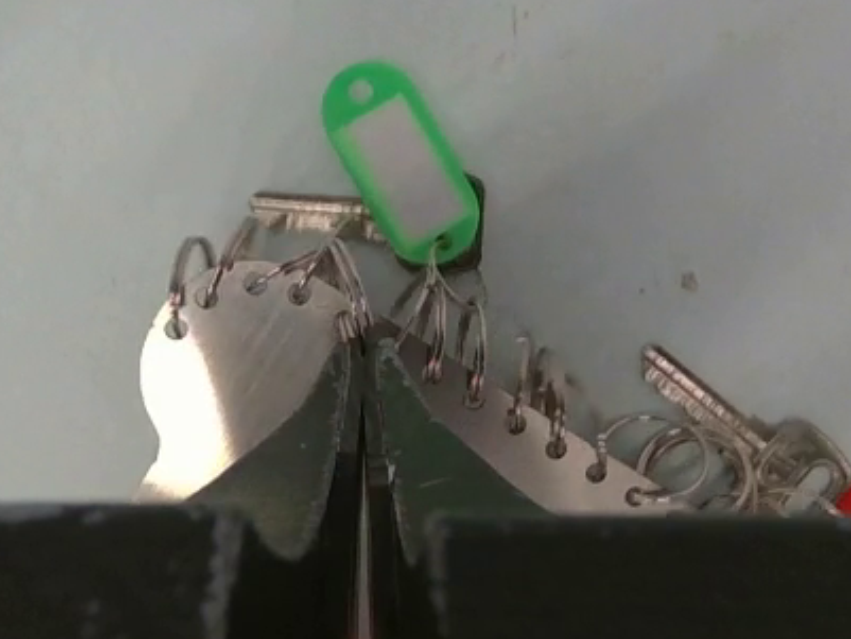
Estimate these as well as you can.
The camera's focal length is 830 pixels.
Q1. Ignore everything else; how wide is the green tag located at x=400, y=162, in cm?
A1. 2.2 cm

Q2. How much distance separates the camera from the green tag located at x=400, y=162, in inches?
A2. 7.3 in

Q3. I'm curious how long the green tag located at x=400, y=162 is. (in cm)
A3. 5.0 cm

